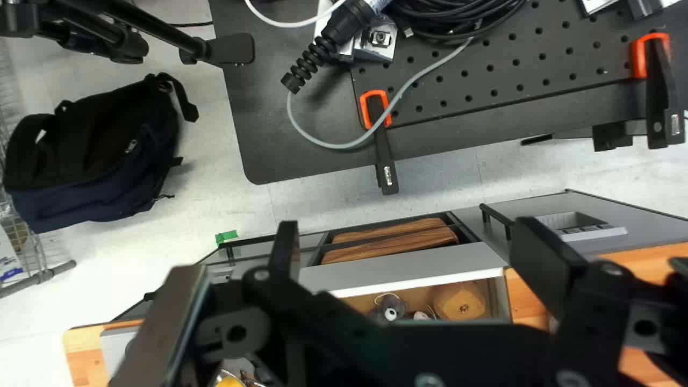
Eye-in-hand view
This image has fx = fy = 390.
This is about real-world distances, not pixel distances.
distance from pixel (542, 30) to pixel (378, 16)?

0.219 m

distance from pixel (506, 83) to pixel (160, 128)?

1.090 m

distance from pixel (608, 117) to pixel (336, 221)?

0.957 m

